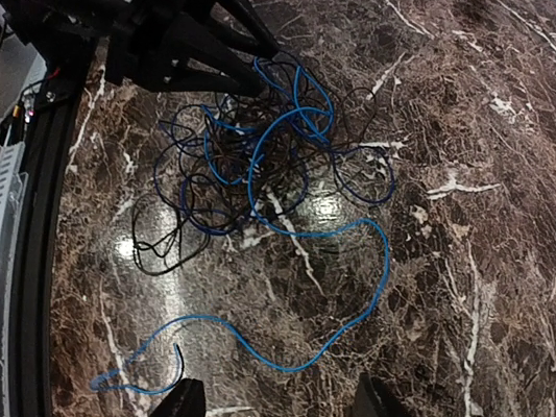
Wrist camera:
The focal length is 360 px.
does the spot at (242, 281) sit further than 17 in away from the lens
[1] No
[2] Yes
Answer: 1
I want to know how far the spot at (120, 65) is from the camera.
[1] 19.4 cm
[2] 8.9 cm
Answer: 1
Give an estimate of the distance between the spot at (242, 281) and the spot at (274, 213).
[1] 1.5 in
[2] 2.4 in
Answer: 2
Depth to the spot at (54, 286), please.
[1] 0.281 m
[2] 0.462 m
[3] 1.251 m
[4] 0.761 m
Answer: 1
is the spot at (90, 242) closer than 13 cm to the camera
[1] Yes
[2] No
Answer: 2
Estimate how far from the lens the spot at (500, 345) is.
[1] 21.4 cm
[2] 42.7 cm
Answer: 1
